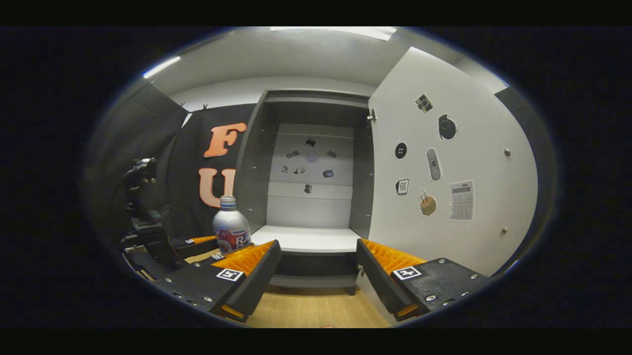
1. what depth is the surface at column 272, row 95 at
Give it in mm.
Roughly 410 millimeters.
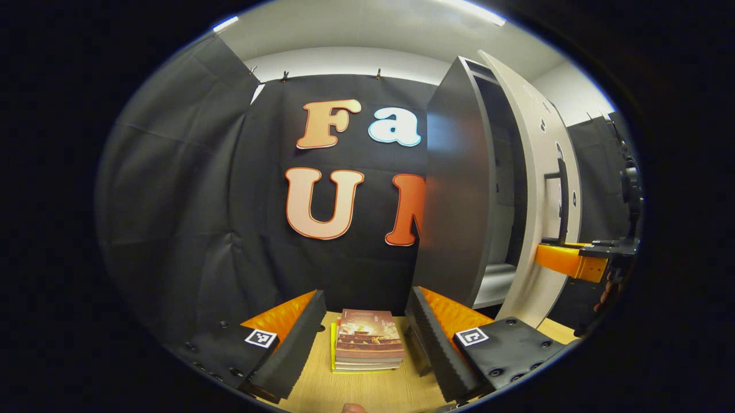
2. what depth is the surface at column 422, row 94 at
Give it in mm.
Roughly 749 millimeters.
